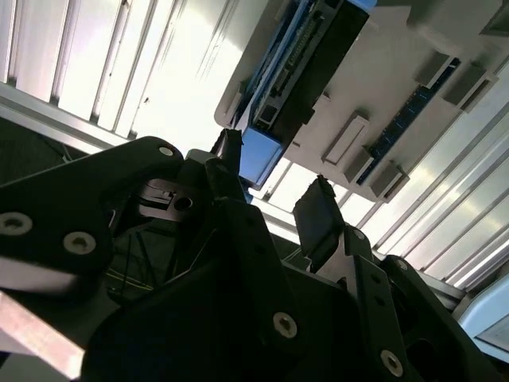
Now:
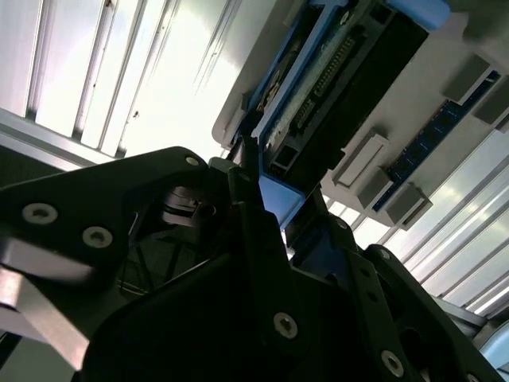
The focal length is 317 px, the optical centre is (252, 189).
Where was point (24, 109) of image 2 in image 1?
[48, 95]
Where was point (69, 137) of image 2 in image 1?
[87, 120]
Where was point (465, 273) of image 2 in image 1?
[444, 246]
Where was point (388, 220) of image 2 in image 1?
[371, 194]
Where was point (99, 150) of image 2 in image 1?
[113, 132]
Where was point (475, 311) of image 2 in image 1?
[455, 284]
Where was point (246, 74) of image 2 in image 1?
[243, 64]
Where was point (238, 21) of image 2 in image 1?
[236, 17]
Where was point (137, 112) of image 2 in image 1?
[147, 98]
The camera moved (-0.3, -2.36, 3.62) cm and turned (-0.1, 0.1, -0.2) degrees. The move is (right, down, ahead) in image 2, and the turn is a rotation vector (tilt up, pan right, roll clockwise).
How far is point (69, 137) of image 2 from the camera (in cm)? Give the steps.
In image 1: (87, 120)
Lens distortion: small
Without the rotation = (87, 120) rotated by (0.1, -0.1, 0.2) degrees = (86, 119)
Parallax in y = 119 - 137 = -18 px
Pixels from centre = 119 - 189 = -70 px
Depth = (focal length * move down - pixels from centre * move ahead) / parallax = (317 * (-2.36) - (-70) * 3.62) / (-18) = (-748.12 - (-253.4)) / (-18) = -494.72 / (-18) = 27.5 cm
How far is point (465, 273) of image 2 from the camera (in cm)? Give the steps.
In image 1: (444, 246)
Lens distortion: small
Without the rotation = (444, 246) rotated by (0.1, -0.1, 0.2) degrees = (443, 246)
Parallax in y = 246 - 273 = -27 px
Pixels from centre = 246 - 189 = 57 px
Depth = (focal length * move down - pixels from centre * move ahead) / parallax = (317 * (-2.36) - 57 * 3.62) / (-27) = (-748.12 - 206.34) / (-27) = -954.46 / (-27) = 35.4 cm
